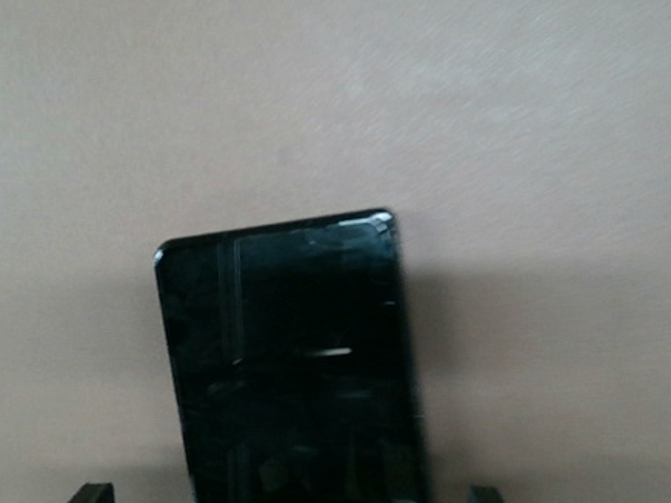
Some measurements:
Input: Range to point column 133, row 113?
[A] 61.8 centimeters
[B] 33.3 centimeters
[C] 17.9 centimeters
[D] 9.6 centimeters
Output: [C]
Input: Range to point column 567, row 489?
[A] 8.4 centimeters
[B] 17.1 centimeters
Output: [B]
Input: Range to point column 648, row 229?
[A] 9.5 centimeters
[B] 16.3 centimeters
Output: [B]
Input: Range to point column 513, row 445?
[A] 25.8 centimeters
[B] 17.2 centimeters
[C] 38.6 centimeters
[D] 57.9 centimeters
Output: [B]
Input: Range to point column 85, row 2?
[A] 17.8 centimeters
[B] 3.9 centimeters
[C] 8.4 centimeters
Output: [A]
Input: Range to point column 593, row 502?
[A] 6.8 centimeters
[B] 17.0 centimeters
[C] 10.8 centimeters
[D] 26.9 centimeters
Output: [B]
